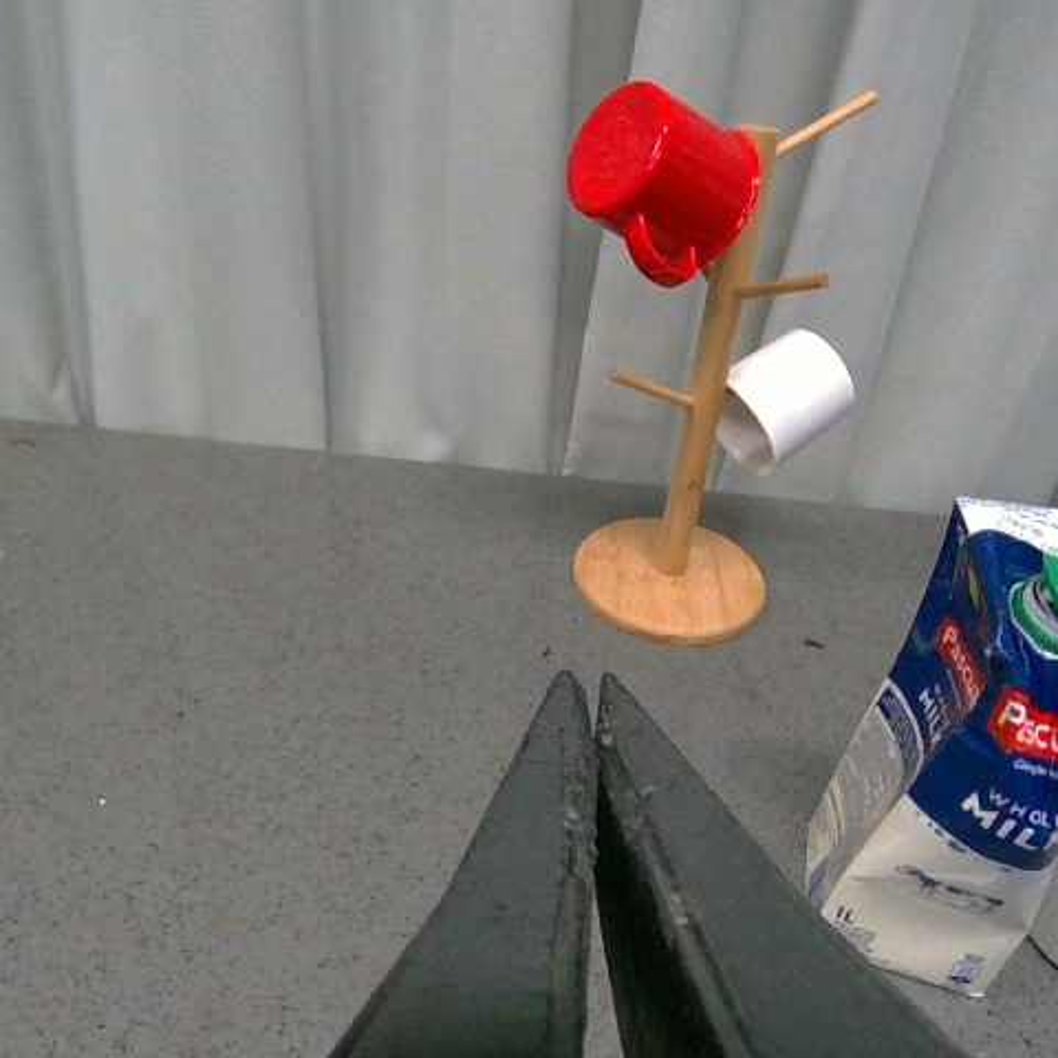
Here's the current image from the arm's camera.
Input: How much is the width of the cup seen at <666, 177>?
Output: The span of the cup seen at <666, 177> from edge to edge is 9.2 cm.
